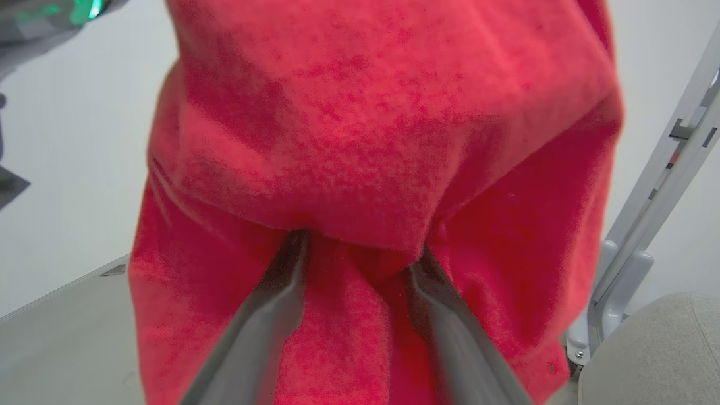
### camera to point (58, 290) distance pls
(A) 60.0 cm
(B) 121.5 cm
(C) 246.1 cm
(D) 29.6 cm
(A)

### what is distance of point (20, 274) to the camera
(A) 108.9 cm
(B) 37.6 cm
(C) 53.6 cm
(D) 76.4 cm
(C)

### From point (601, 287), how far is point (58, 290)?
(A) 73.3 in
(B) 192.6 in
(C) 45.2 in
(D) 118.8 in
(C)

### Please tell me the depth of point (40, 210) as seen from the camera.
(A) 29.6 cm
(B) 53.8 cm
(B)

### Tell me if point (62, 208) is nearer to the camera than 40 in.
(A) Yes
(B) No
(A)

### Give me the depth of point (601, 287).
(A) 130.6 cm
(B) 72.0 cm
(B)

